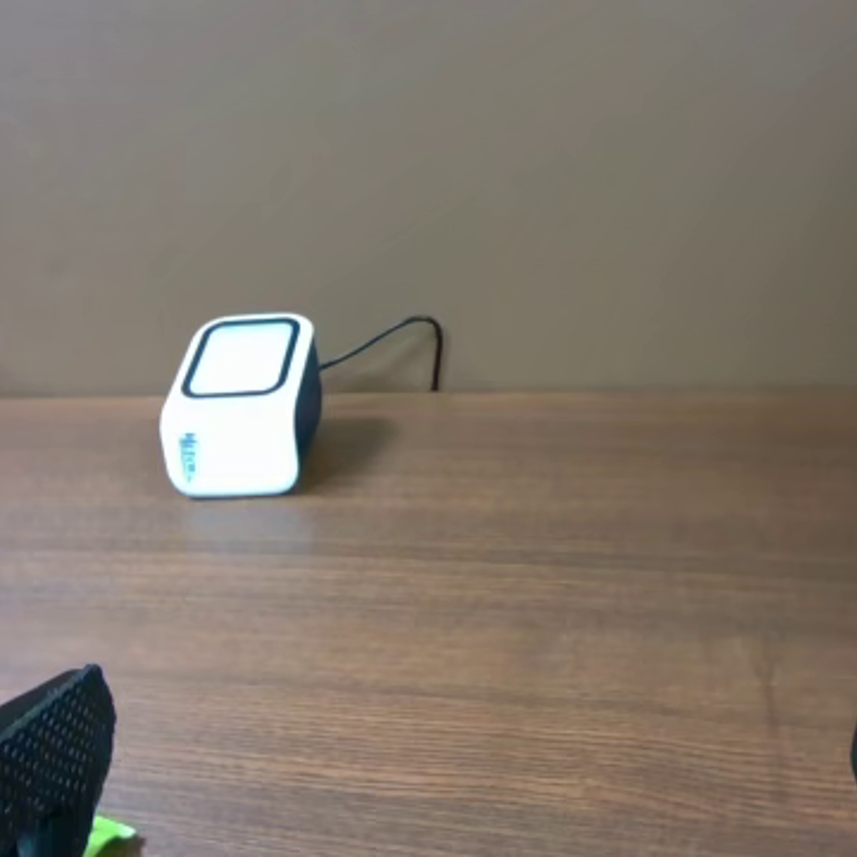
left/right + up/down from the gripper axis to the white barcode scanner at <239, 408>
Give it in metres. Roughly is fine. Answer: 0.16 metres to the left, then 0.12 metres down
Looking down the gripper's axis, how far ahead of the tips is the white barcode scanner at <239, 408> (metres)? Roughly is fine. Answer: around 0.38 metres
